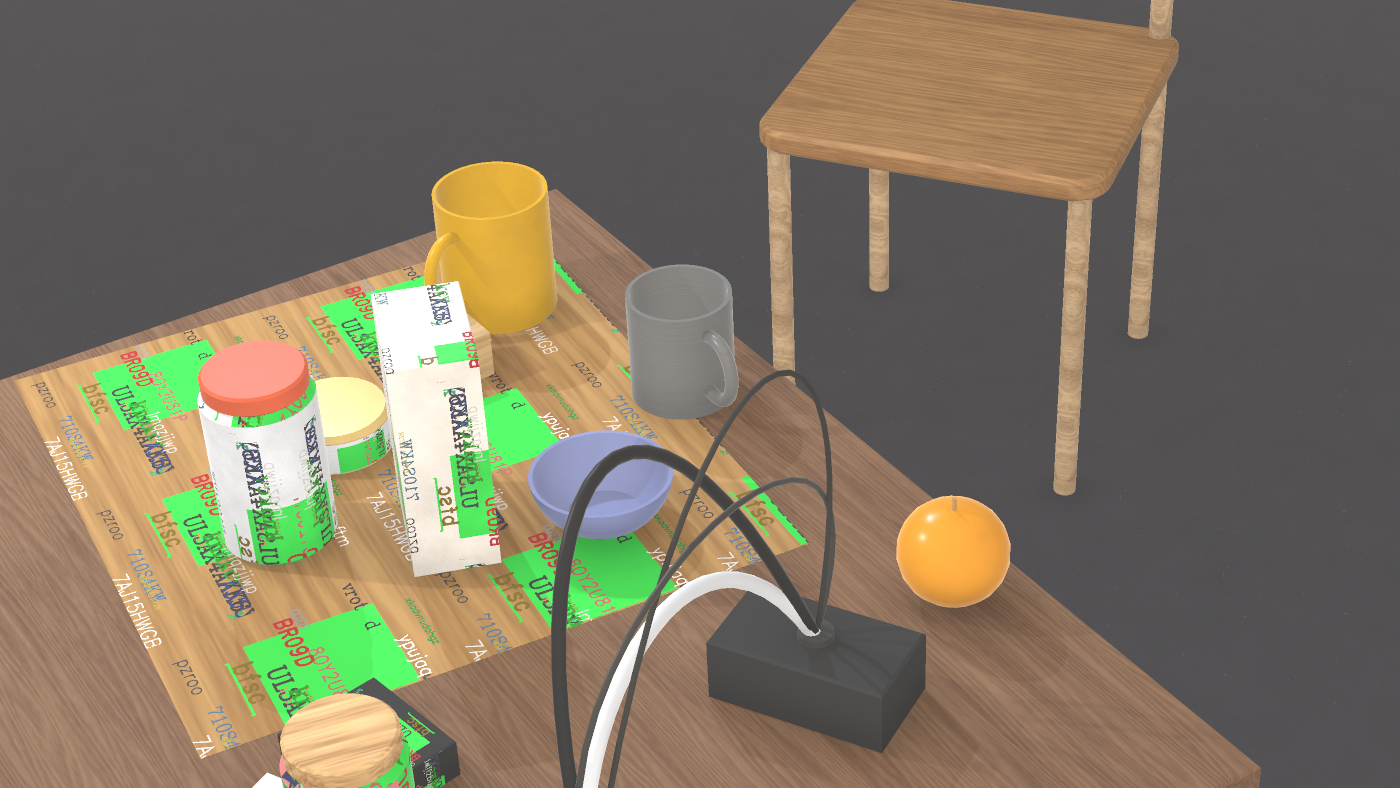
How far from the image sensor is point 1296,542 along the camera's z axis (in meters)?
2.999

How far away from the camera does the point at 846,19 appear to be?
3.203m

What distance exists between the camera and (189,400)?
1864 millimetres

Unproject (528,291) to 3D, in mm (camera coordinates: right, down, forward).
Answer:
(-134, -80, 1910)

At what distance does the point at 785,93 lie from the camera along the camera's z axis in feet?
9.974

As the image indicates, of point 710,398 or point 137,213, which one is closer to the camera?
point 710,398

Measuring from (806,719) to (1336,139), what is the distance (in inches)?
100.08

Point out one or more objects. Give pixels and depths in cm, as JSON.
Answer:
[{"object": "box", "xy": [437, 427], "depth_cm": 161.0}, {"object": "mug", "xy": [495, 248], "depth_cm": 187.7}]

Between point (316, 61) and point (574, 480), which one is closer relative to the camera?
point (574, 480)

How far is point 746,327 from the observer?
3445 mm

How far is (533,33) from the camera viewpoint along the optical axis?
423.8 centimetres

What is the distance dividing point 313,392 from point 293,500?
0.076 m

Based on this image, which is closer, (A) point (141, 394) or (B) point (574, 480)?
(B) point (574, 480)

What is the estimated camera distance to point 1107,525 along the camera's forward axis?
3042mm

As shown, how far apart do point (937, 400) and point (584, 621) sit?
1.703 meters

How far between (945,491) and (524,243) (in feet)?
4.363

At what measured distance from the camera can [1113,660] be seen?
62.04 inches

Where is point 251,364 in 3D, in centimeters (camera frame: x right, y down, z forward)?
(-30.3, -2.0, 164.4)
